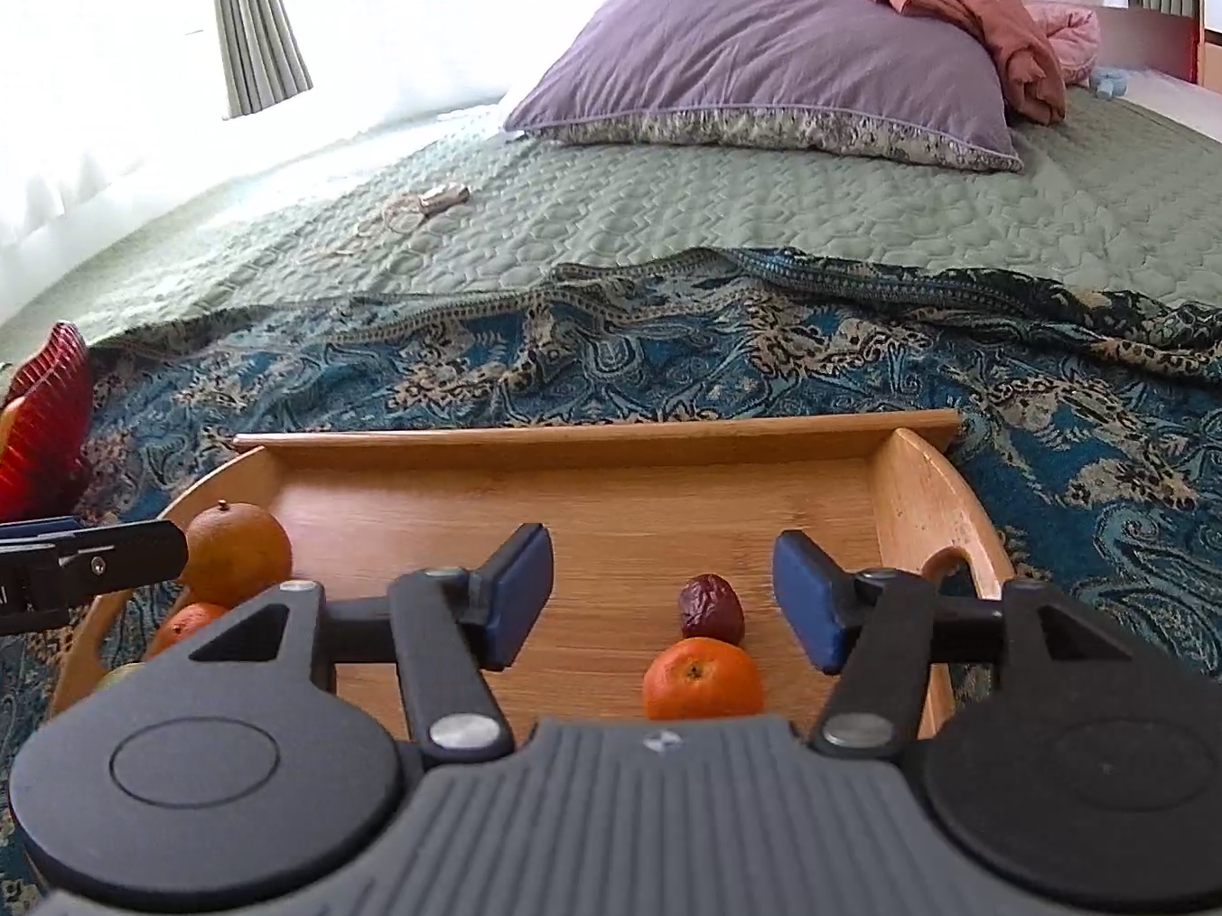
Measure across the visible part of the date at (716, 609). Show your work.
Physical size ≈ 2.1 cm
Endpoints: (678, 609), (742, 609)
Apparent size = 742 − 678 = 64 px
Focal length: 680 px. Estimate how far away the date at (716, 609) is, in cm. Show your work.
Depth = focal length × physical size ÷ apparent size = 680 × 2.1 ÷ 64 = 22.3 cm
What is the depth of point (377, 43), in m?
1.419
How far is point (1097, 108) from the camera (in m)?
0.824
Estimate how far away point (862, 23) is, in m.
0.704
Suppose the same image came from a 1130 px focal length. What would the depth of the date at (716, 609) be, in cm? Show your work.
Depth = focal length × physical size ÷ apparent size = 1130 × 2.1 ÷ 64 = 37.1 cm
